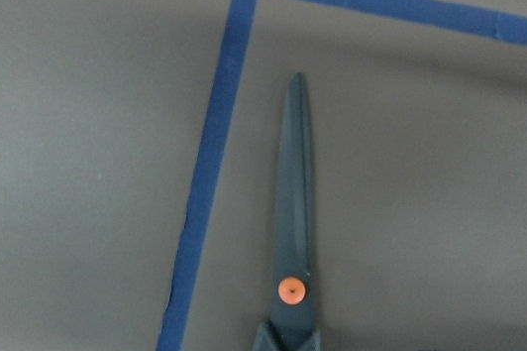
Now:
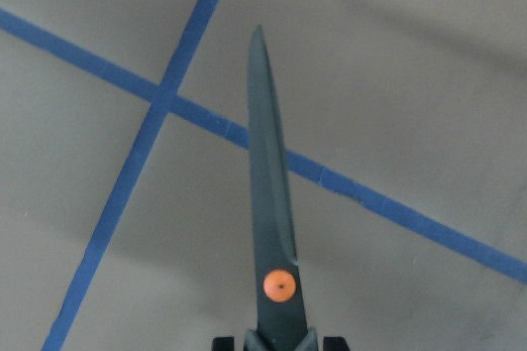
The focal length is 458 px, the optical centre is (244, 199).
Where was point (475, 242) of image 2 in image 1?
out of view
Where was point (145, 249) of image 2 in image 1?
[265, 189]
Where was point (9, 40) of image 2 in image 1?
out of view
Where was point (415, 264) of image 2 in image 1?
out of view
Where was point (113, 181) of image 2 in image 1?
[204, 106]
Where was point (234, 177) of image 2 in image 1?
[370, 60]
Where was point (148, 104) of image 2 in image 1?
out of view
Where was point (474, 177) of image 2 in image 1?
out of view
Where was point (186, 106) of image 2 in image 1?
out of view
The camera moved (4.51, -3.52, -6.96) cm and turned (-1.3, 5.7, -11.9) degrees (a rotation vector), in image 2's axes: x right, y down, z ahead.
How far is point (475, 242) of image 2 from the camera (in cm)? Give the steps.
Match in image 1: out of view, so can't triangulate
Depth by eye ≈ 24.1 cm
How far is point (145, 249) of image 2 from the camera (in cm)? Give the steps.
Match in image 1: (265, 189)
Lens distortion: small
With the camera's turn undone = (265, 189) rotated by (1.3, -5.7, 11.9) degrees = (222, 178)
Parallax in x = 222 − 145 = 77 px
Pixels from centre = 222 − 244 = -22 px
Depth = (focal length × move right − pixels from centre × move ahead) / parallax = (458 × 4.51 − (-22) × (-6.96)) / 77 = (2065.58 − 153.12) / 77 = 1912.46 / 77 = 24.8 cm
